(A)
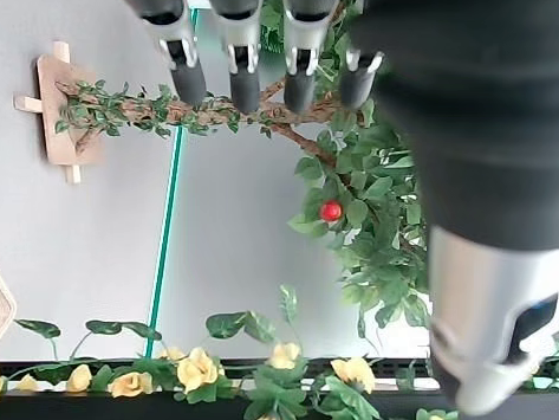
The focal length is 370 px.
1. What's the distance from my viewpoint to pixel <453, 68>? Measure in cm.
Close to 5.2 centimeters.
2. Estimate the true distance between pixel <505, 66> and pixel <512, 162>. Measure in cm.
It's about 1.3 centimeters.
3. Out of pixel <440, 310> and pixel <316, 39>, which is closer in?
Should be pixel <440, 310>.
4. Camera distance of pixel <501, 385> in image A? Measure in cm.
7.8 centimeters or so.
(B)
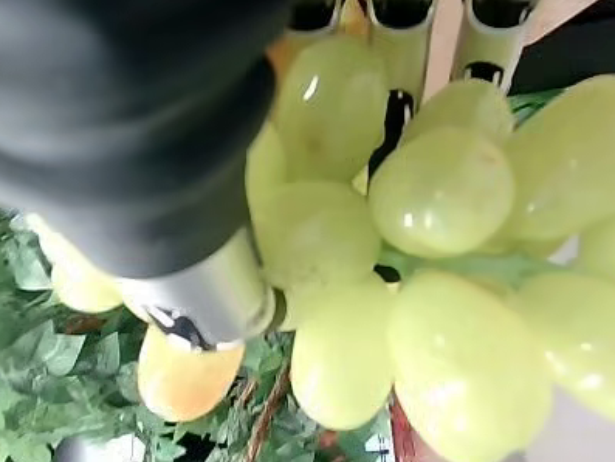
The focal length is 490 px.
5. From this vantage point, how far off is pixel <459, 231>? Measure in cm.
Estimated at 8.5 centimeters.
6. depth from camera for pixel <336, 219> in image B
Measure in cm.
Close to 9.9 centimeters.
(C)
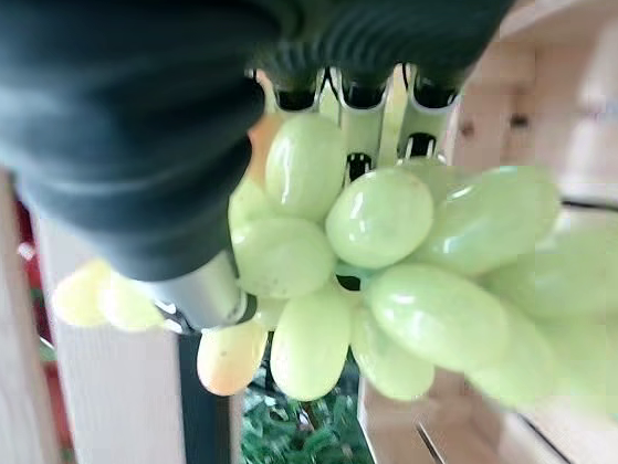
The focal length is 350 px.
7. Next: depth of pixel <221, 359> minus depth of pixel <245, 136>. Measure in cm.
Roughly 4.3 centimeters farther from the camera.
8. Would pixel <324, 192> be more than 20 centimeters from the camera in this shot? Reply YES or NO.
NO.
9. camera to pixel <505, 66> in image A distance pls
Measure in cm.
It's about 4.8 centimeters away.
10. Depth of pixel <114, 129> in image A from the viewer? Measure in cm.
Around 83.4 centimeters.
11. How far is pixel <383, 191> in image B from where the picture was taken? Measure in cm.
Close to 9.2 centimeters.
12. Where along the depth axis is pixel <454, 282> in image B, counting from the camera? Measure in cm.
I'd estimate 9.2 centimeters.
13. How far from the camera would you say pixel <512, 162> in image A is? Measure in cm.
Roughly 5.3 centimeters.
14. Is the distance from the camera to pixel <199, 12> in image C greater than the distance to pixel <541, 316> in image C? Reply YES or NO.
NO.
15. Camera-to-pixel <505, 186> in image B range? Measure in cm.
Somewhere near 8.4 centimeters.
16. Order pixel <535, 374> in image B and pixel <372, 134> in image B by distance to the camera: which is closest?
Pixel <535, 374> in image B sits closer.
